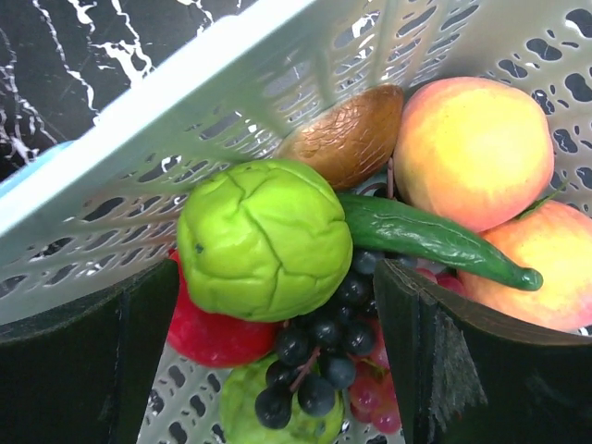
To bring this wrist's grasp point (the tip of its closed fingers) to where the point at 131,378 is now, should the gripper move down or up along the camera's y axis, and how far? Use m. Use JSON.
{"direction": "down", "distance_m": 0.027}

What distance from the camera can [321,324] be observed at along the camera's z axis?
0.18m

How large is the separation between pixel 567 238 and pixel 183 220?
0.558 feet

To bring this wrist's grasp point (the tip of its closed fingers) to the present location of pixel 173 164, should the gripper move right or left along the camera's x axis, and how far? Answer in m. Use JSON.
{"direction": "left", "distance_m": 0.029}

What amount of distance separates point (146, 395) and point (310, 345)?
0.09 meters

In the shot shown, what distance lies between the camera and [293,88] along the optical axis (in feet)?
0.36

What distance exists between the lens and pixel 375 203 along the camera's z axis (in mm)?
170

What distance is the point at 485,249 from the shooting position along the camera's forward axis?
6.25 inches

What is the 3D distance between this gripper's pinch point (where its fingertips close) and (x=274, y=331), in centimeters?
5.4

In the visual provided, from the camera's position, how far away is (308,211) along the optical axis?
0.13m

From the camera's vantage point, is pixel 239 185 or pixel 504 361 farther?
pixel 239 185

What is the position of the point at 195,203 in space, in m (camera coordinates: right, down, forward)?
(-0.036, -0.008, 0.131)

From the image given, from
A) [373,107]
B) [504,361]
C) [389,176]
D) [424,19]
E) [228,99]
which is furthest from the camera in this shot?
[389,176]

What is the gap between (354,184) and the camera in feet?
0.60

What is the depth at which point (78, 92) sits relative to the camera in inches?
9.92

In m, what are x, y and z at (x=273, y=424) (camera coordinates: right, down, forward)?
(-0.011, 0.090, 0.164)

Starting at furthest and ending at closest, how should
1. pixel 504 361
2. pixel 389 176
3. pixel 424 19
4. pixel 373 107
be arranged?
1. pixel 389 176
2. pixel 373 107
3. pixel 424 19
4. pixel 504 361

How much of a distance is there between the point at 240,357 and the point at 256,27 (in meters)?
0.15

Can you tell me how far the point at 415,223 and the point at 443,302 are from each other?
0.07m

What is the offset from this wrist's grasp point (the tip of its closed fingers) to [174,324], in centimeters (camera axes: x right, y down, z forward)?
(-5.0, 3.0, 2.2)

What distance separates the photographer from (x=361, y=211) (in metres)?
0.17

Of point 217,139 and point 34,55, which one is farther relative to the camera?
point 34,55

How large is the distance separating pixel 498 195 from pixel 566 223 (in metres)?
0.04

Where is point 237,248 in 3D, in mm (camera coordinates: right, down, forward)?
(-19, 7, 119)

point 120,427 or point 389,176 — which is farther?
point 389,176

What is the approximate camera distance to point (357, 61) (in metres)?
0.12

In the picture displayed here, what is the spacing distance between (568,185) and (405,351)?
14.9 cm
